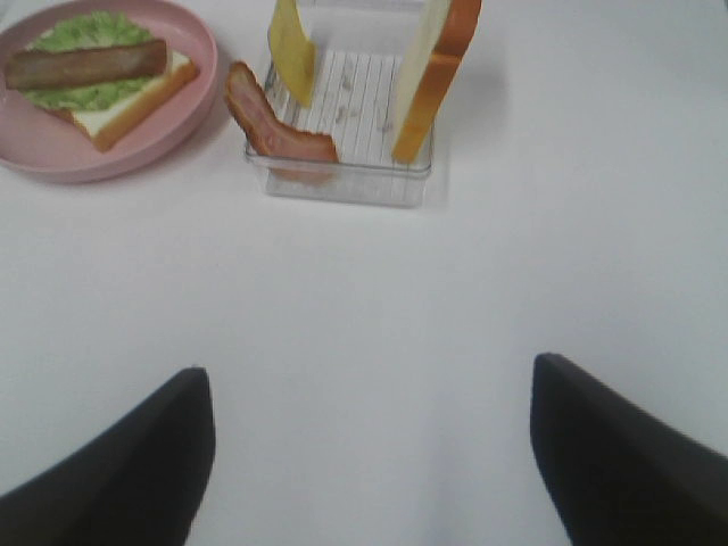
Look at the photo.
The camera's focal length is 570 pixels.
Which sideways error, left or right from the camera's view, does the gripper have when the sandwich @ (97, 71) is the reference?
Right

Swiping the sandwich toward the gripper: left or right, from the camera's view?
Right

